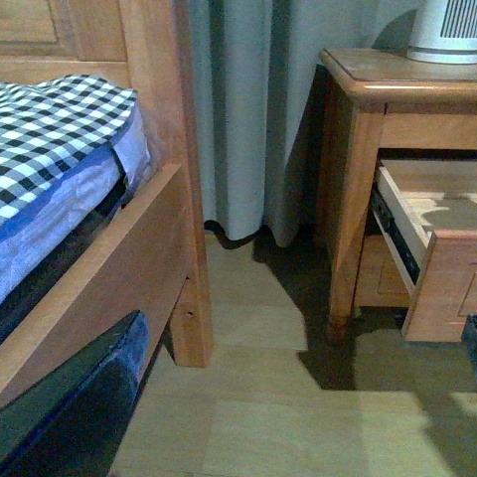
Query: Right or left: which way to slide the gripper toward the drawer at (474, 247)?
Result: right
Query: how far forward along the tool axis is the drawer at (474, 247) relative to the finger tips
(in centimetres) Leave out the unit.
Result: 18.7
Query: what sideways move puts the gripper in line with the checked cover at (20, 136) (centimetres)? Leave out the unit. Use signs: + is left.
Result: 19.9
Query: Depth reading at the checked cover (centimetres)? Leave out the unit.
Result: 30.3
